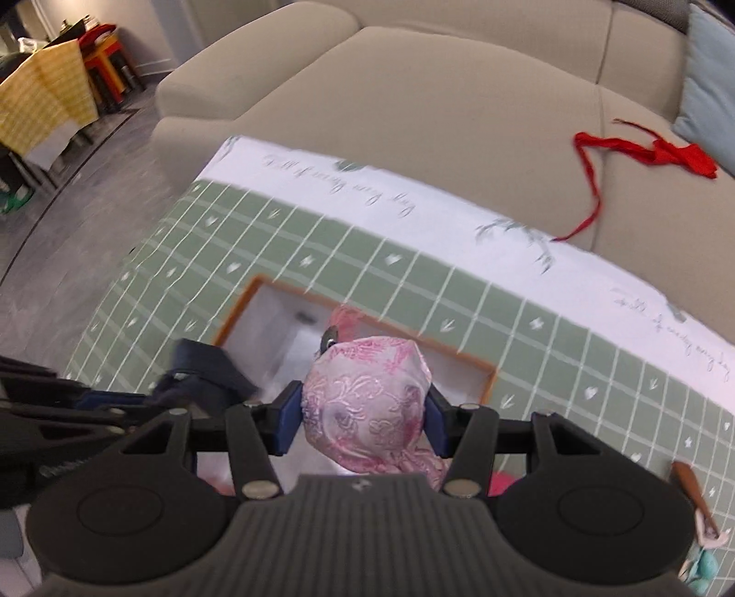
(1) The pink brocade pouch @ (368, 404) and the spot at pixel (222, 432): distance in cm? Reply in plain English.
Solution: Measured in 3D, the distance from the pink brocade pouch @ (368, 404) to the spot at pixel (222, 432) is 5.4 cm.
(2) Check: the pink brocade pouch @ (368, 404) nearer than 6.1 cm to camera? Yes or no?
Solution: No.
(3) how far between the spot at pixel (403, 323) and the spot at pixel (467, 224)
Report lengths in cm. Reply in plain English.
Solution: Between the spot at pixel (403, 323) and the spot at pixel (467, 224), the distance is 16.4 cm.
(4) The spot at pixel (222, 432) — depth in cm? Reply in plain English.
Solution: Along the camera's viewing axis, the spot at pixel (222, 432) is 8.8 cm out.
